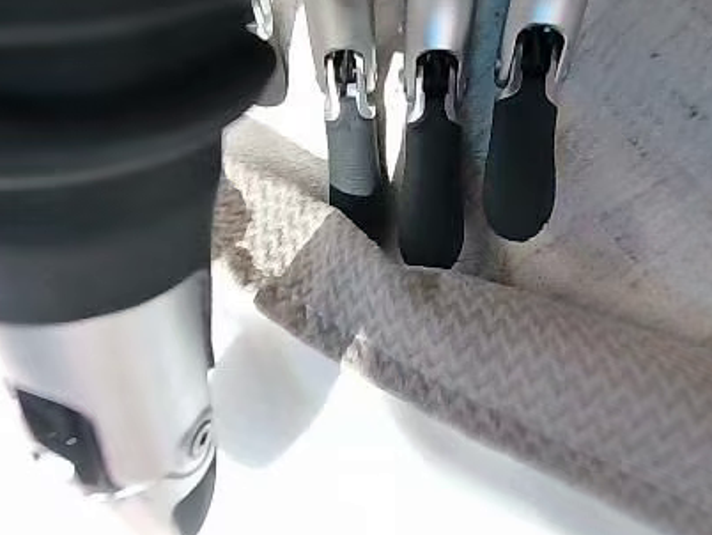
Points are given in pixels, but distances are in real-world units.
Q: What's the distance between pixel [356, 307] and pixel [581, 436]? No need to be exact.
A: Approximately 2 in
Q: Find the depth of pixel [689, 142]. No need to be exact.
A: Approximately 4 in
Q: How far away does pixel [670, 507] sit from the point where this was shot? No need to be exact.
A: Approximately 4 in
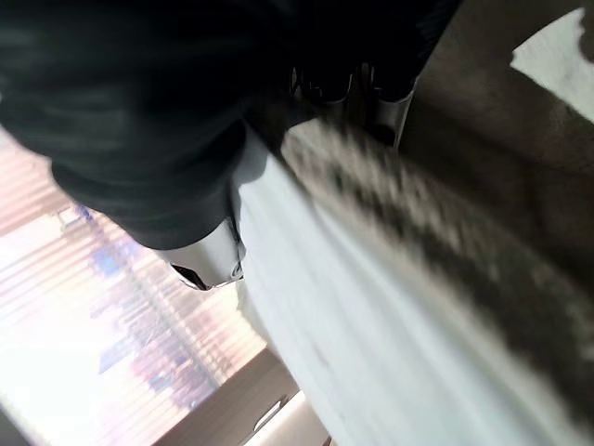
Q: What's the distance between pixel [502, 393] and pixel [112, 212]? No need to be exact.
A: Approximately 5 in
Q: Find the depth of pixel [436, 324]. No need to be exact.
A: Approximately 4 in
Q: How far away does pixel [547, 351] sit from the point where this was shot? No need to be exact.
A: Approximately 3 in
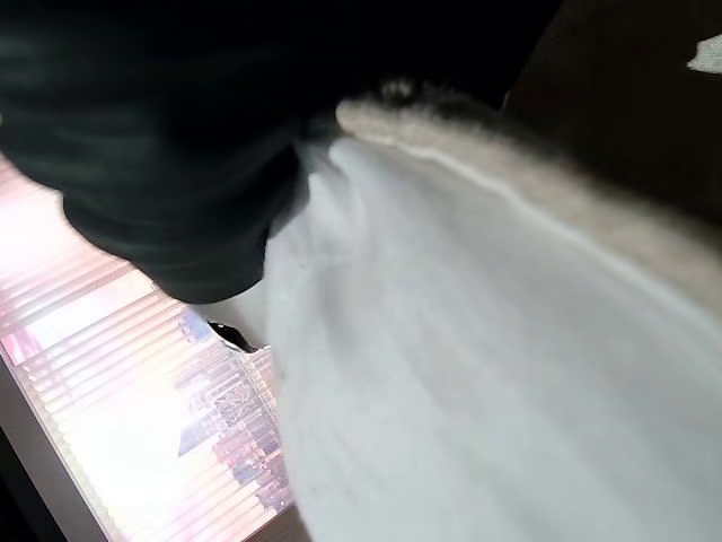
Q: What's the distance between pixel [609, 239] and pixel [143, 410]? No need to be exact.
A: Approximately 60 in
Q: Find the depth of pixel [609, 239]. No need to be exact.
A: Approximately 3 in
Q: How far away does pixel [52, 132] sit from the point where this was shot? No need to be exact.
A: Approximately 3 in
